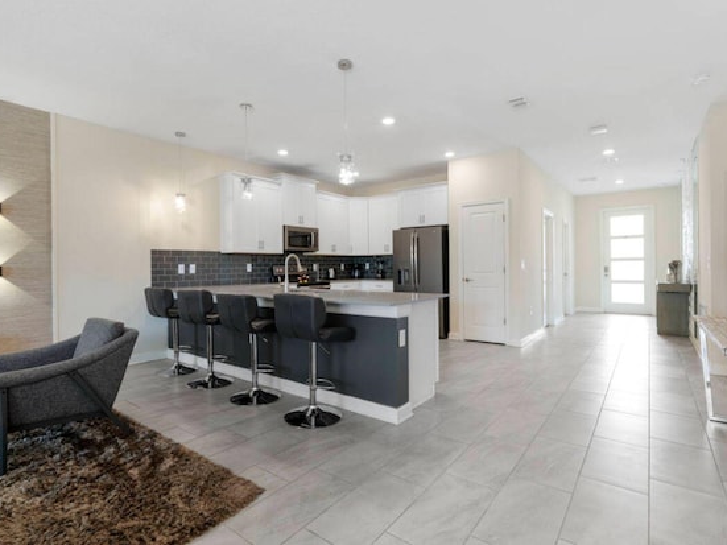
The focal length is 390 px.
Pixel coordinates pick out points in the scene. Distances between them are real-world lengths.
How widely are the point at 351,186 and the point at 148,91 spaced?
4.73 metres

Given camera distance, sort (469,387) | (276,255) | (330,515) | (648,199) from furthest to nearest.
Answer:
1. (648,199)
2. (276,255)
3. (469,387)
4. (330,515)

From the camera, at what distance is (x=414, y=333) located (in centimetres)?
324

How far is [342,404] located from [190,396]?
1469mm

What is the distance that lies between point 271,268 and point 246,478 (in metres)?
4.38

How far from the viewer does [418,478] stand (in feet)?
7.26

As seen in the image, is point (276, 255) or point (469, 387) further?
point (276, 255)

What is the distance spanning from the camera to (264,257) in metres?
6.22

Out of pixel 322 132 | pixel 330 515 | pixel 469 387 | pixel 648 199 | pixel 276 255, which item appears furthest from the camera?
pixel 648 199

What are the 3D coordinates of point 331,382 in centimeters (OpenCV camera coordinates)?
(-27, 93, 332)

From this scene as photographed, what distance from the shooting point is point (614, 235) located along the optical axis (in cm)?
927

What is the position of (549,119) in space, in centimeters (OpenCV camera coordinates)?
(211, -174, 444)

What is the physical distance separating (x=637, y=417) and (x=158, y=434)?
3.59 meters

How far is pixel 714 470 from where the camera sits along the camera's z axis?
7.42 ft

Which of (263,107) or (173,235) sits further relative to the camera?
(173,235)

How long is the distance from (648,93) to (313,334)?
12.9 ft

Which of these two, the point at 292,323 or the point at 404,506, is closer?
the point at 404,506

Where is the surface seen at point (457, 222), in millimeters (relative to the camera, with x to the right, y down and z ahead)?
(1458, -781, 6086)

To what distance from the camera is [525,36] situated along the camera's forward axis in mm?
2836

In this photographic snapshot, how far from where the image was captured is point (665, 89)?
12.2 feet

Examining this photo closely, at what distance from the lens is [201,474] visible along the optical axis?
87.4 inches

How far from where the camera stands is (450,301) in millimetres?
6246

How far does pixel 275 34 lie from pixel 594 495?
3460 millimetres
